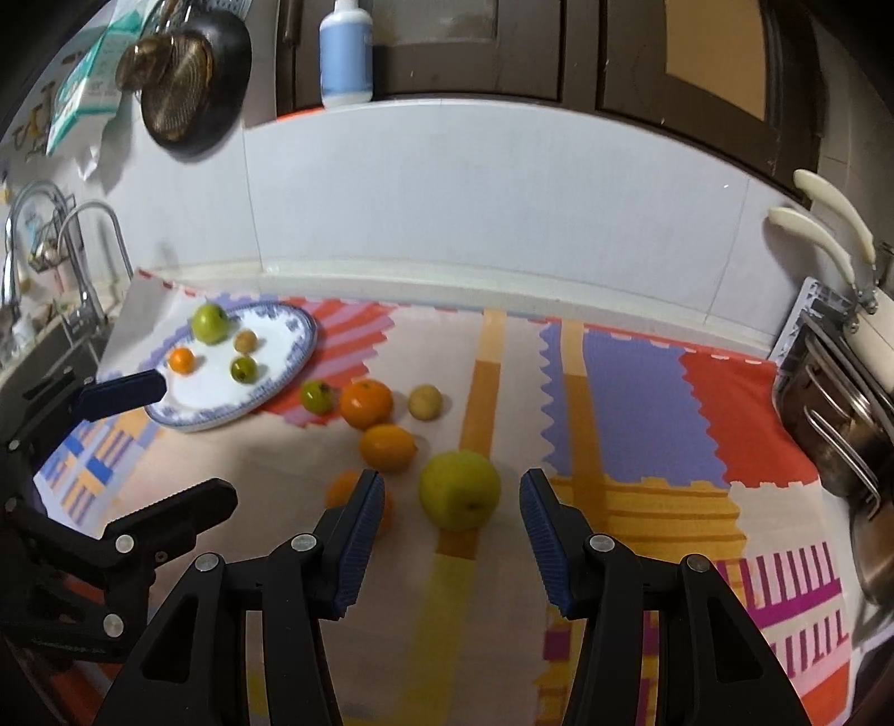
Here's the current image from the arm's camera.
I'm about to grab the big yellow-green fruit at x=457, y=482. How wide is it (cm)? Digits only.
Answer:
4.6
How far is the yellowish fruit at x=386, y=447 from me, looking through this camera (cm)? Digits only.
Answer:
22.2
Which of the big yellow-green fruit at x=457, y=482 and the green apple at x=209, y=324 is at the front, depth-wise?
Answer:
big yellow-green fruit
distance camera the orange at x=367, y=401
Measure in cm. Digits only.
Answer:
24.7
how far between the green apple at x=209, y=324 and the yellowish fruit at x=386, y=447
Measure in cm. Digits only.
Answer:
28.1
